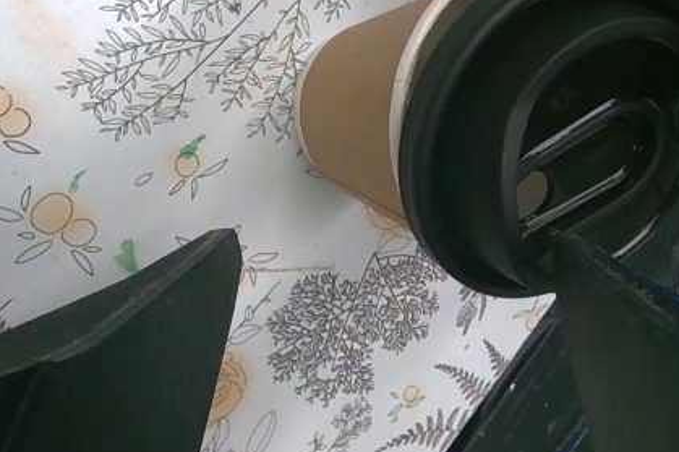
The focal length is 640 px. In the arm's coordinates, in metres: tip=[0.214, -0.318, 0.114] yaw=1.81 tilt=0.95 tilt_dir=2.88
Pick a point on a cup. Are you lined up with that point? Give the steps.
Cup: pixel (357, 80)
Going straight down, the gripper lands at: (250, 203)
Gap right in the image ≈ 0.007 m
Gap up in the image ≈ 0.041 m
Image right, in the arm's axes = (cos(yaw), sin(yaw)) = (cos(1.81), sin(1.81)) = (-0.237, 0.972)
Image up, in the arm's axes = (-sin(yaw), cos(yaw)) = (-0.972, -0.237)
Move = gap right × image right + gap up × image up = 0.007 × (-0.237, 0.972) + 0.041 × (-0.972, -0.237) = (-0.042, -0.003) m
Target = tip + move = (0.214, -0.318) + (-0.042, -0.003) = (0.172, -0.321) m
Length of the move = √((-0.042)² + (-0.003)²) = 0.042 m
Lined up (within 0.02 m)? 0.042 ≥ 0.02, so no
